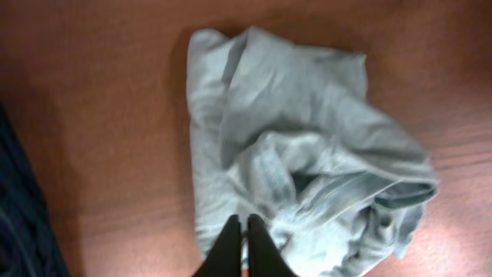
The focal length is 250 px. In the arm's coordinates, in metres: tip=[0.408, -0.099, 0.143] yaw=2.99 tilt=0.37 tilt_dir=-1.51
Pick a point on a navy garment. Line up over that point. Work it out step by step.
Navy garment: pixel (31, 258)
Spot straight below the gripper: (256, 171)
Gap right in the image ~ -0.211 m
Gap up in the image ~ -0.095 m
Image right, in the arm's axes = (cos(yaw), sin(yaw)) = (cos(2.99), sin(2.99)) = (-0.989, 0.151)
Image up, in the arm's axes = (-sin(yaw), cos(yaw)) = (-0.151, -0.989)
Move = gap right * image right + gap up * image up = -0.211 * (-0.989, 0.151) + (-0.095) * (-0.151, -0.989) = (0.223, 0.062) m
New position = tip + move = (0.408, -0.099) + (0.223, 0.062) = (0.631, -0.037) m
Length of the move = sqrt(0.223**2 + 0.062**2) = 0.231 m
Lined up to begin with (within 0.02 m)? 0.231 >= 0.02, so no
